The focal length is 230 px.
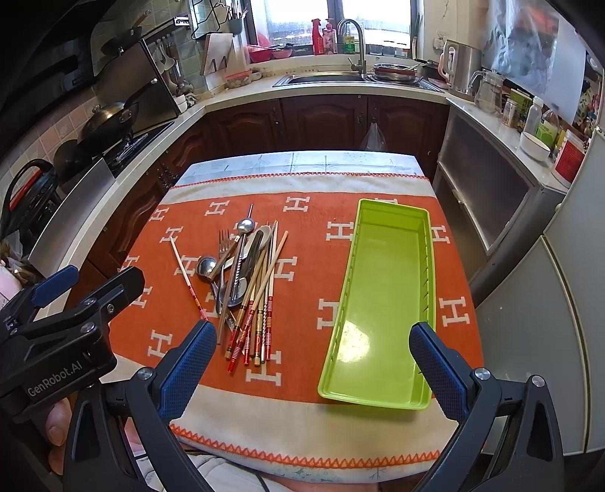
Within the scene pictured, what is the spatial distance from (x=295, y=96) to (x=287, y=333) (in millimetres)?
1174

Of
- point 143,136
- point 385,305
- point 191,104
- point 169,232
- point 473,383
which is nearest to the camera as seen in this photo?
point 473,383

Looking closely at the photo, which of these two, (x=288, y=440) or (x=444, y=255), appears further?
(x=444, y=255)

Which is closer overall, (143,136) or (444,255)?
(444,255)

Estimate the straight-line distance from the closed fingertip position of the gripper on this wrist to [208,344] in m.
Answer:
0.061

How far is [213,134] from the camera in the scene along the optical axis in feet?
3.891

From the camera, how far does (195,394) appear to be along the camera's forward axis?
0.943 feet

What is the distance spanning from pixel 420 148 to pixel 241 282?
128.9 cm

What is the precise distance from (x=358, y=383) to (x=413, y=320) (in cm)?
13.5

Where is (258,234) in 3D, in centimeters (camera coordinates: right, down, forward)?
(-10.8, -4.7, 44.2)

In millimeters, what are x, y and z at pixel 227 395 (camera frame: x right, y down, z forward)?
(-131, 208, 288)

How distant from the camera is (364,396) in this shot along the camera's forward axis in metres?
0.277

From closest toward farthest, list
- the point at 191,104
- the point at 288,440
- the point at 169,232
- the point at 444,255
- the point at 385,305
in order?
the point at 288,440
the point at 385,305
the point at 444,255
the point at 169,232
the point at 191,104

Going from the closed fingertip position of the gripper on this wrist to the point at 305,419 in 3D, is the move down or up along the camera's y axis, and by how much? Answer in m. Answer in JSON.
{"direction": "down", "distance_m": 0.187}

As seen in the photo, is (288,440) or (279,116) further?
(279,116)

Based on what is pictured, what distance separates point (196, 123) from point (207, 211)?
0.866 meters

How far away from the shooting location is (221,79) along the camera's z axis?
1233 millimetres

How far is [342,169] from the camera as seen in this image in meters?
0.623

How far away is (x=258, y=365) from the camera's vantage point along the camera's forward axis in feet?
1.042

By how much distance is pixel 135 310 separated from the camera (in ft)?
1.264

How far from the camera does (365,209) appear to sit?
0.458m

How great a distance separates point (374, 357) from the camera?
1.023ft

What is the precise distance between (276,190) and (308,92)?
801mm

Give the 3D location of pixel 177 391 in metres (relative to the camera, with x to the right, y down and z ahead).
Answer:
(-0.053, 0.051, 0.067)

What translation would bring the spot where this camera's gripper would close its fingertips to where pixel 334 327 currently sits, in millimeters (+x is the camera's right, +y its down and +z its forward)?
(27, 55, 166)

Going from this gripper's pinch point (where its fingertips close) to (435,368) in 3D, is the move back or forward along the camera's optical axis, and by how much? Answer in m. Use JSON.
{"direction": "back", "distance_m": 0.049}

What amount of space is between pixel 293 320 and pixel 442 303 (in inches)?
10.05
